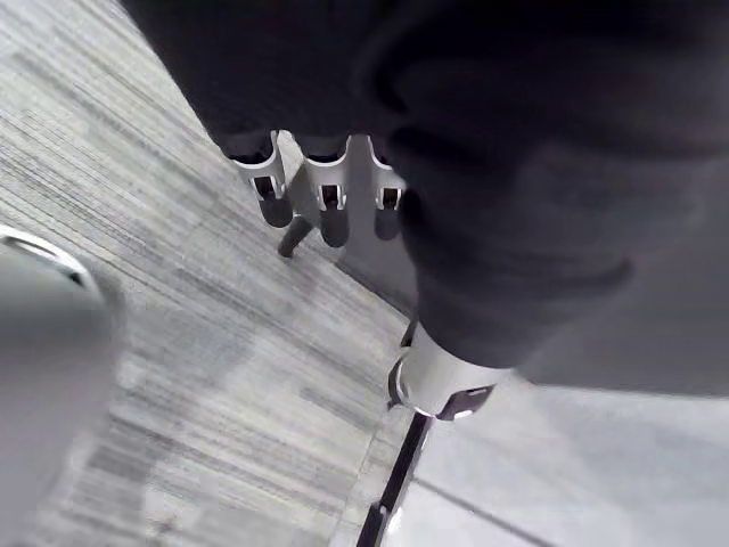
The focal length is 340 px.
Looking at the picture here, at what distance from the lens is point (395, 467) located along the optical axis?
699 mm

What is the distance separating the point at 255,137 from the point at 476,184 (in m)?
0.067

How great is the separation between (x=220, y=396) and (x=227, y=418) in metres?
0.041

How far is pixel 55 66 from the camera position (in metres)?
0.499

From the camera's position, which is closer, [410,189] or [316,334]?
[410,189]

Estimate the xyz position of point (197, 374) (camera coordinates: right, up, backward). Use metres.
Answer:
(-0.288, -0.146, -0.566)

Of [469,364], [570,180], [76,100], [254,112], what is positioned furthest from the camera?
[76,100]

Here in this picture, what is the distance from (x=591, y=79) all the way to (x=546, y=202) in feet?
0.068

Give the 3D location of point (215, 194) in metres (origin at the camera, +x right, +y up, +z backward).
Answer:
(-0.273, 0.156, -0.598)

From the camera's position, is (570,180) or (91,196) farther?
(91,196)

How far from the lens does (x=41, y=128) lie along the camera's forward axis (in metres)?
0.483

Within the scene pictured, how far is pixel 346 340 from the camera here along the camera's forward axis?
0.702 metres

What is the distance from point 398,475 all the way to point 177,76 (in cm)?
74.9

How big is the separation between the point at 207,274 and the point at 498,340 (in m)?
0.570

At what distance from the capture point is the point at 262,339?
0.620 m

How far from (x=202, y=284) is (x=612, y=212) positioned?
0.611 m

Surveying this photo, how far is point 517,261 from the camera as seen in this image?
0.252ft

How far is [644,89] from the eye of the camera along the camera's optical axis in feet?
0.149

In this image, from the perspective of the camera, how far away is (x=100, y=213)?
1.682 feet

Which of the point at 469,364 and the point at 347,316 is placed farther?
the point at 347,316

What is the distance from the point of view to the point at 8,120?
0.464 m

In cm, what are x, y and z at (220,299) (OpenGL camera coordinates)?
(-26.2, -2.5, -59.0)

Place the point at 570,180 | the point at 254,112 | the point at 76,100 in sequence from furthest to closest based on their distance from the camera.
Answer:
the point at 76,100 → the point at 254,112 → the point at 570,180
